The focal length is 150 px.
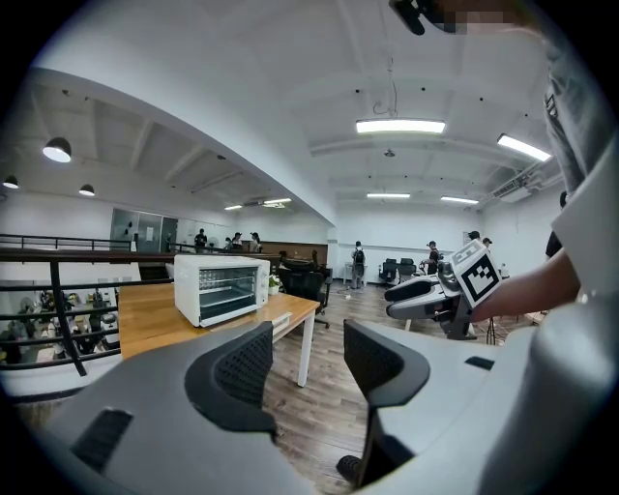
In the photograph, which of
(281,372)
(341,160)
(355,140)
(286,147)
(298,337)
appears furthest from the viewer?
(341,160)

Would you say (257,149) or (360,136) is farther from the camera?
(360,136)

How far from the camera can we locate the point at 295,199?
3.01m

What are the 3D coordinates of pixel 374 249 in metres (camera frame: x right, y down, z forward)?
(2.410, 0.009, 5.042)

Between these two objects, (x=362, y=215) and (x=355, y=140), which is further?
(x=362, y=215)

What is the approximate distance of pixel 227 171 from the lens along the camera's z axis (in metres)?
3.94

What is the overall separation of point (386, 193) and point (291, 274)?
3.88 metres

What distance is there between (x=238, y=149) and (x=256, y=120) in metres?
0.66

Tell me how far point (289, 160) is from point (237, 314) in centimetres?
270.0

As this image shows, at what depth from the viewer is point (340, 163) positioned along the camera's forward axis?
3.59 meters

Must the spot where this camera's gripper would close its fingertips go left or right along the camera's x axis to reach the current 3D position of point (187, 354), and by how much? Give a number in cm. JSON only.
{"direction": "left", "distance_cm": 6.0}

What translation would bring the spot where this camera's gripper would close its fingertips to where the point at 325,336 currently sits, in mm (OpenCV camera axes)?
(219, 1107, 1658)

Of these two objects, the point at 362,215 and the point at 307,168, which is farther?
the point at 362,215

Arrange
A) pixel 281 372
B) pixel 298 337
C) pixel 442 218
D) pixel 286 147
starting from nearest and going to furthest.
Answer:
pixel 281 372 < pixel 298 337 < pixel 286 147 < pixel 442 218

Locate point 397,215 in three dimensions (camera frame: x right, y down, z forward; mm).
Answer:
(3231, -1264, 4791)

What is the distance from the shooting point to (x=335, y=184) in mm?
4562

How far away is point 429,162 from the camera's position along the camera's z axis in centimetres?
269.1

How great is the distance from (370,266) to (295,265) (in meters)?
4.40

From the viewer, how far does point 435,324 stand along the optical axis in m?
1.88

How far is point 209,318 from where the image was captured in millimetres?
505

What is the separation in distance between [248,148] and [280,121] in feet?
3.58

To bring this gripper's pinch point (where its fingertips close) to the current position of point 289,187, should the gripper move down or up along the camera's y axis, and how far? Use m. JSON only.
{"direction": "up", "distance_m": 1.202}

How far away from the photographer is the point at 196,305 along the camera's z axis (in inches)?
17.97

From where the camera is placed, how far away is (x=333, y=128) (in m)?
2.44

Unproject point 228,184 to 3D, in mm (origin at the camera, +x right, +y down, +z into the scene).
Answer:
(-2857, -2360, 4626)

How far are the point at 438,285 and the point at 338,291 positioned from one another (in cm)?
411.6

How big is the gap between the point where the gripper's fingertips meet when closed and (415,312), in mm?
195
